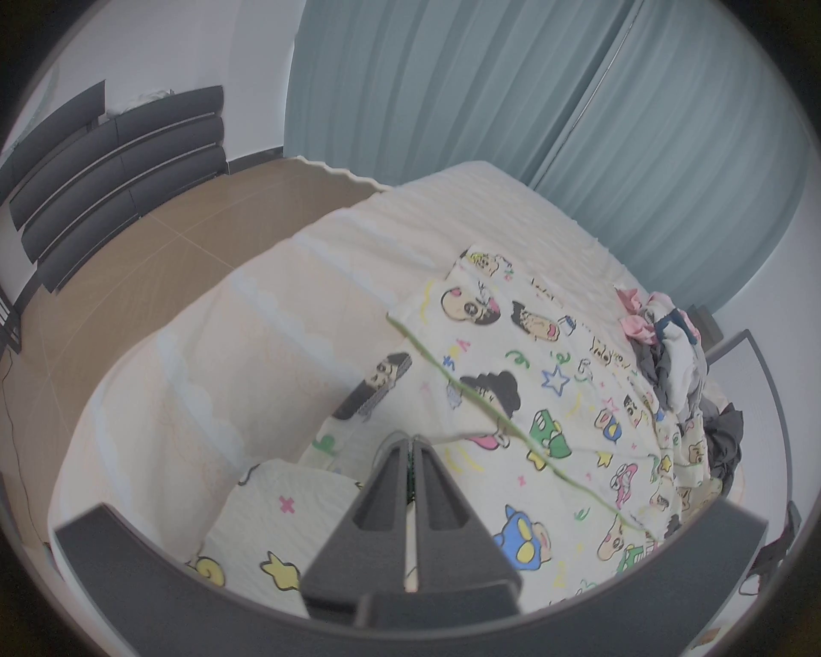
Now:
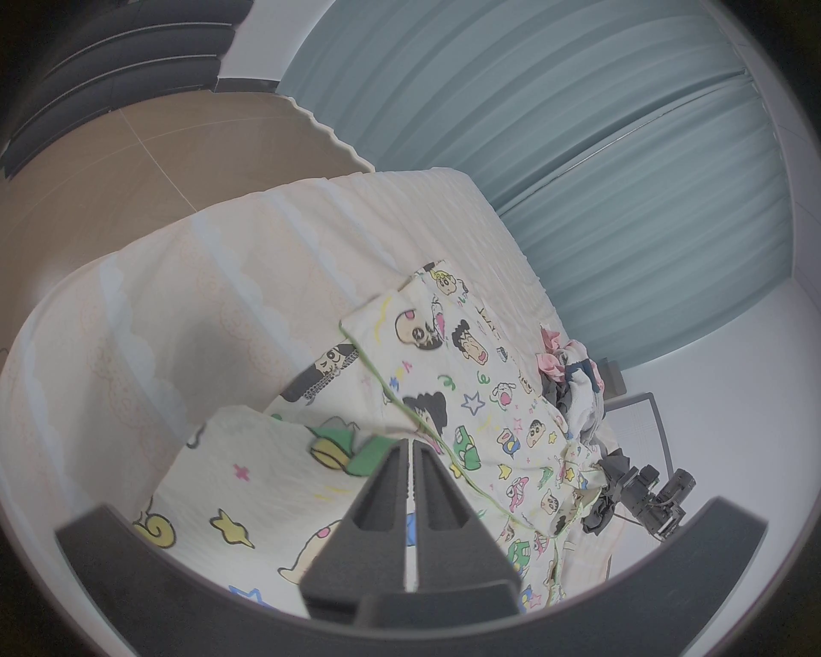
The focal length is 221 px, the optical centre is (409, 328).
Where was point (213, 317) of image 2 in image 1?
[260, 354]
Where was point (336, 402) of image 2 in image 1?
[395, 415]
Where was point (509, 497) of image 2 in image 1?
[615, 490]
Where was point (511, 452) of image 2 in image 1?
[614, 437]
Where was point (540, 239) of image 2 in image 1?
[584, 198]
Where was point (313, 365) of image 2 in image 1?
[364, 381]
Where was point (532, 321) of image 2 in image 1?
[603, 284]
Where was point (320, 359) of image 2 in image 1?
[370, 374]
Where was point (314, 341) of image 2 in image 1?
[361, 357]
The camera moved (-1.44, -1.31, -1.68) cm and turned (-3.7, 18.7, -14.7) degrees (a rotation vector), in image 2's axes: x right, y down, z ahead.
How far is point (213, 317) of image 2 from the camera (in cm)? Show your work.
Match in image 1: (260, 354)
Lens distortion: too large to triangulate
Estimated depth ≈ 10.4 cm
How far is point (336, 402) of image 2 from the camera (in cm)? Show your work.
Match in image 1: (395, 415)
Lens distortion: small
Corrected for the turn = (395, 415) rotated by (3.7, -18.7, 14.7) degrees = (298, 390)
Disparity in x = 298 - 336 = -38 px
Pixels from centre = 298 - 409 = -111 px
Depth = (focal length · move right - pixels from centre · move ahead) / disparity = (221 · (-1.44) - (-111) · (-1.68)) / (-38) = (-318.24 - 186.48) / (-38) = -504.72 / (-38) = 13.3 cm
